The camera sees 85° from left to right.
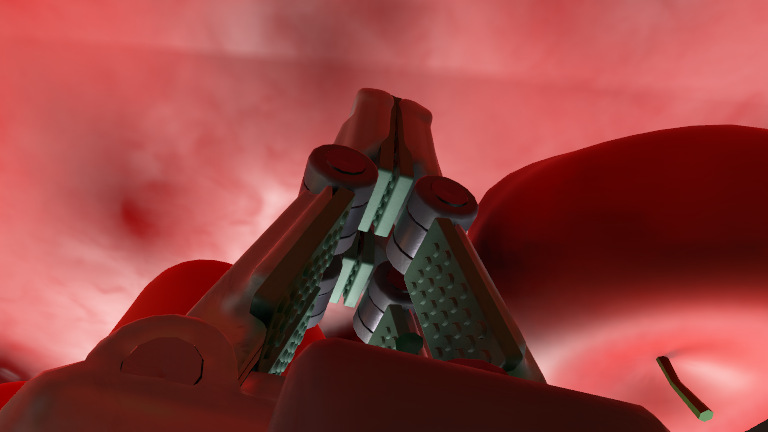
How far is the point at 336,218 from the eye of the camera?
78mm

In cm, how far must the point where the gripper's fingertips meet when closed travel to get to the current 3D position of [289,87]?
9.9

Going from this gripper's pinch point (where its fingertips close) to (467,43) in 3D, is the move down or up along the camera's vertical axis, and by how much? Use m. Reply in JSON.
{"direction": "up", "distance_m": 0.069}

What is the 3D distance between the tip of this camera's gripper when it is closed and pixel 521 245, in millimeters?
55

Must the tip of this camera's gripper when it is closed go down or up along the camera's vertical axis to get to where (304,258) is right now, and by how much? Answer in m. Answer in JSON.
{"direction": "down", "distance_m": 0.017}

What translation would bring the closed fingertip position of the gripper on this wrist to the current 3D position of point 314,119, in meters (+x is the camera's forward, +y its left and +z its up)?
(0.082, 0.031, 0.040)

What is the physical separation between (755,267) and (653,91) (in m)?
0.156

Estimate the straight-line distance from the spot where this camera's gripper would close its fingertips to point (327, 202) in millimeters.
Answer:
55

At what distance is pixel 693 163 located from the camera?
93 millimetres

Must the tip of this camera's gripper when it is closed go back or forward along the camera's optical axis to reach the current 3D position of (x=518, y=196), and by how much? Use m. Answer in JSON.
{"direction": "back", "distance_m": 0.029}

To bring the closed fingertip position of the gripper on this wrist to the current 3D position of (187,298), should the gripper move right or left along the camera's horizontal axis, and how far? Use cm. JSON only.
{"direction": "left", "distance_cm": 6.4}

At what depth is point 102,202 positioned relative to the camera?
254 millimetres

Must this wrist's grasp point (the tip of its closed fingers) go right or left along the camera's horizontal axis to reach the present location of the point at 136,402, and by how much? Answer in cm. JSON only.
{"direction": "left", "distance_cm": 2.0}

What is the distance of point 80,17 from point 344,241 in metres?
0.185

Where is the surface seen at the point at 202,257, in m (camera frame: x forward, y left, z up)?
(0.280, 0.121, -0.028)

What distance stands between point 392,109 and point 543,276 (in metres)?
0.064

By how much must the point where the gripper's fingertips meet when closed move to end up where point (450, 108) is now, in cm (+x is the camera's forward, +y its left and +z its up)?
(7.6, -3.8, 4.4)

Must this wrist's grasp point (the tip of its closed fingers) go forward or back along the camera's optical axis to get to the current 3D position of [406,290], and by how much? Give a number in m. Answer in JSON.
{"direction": "back", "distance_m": 0.025}

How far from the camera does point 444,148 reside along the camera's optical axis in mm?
225

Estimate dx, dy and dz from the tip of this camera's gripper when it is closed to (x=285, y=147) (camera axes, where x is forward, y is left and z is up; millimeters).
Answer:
(92, 49, 27)
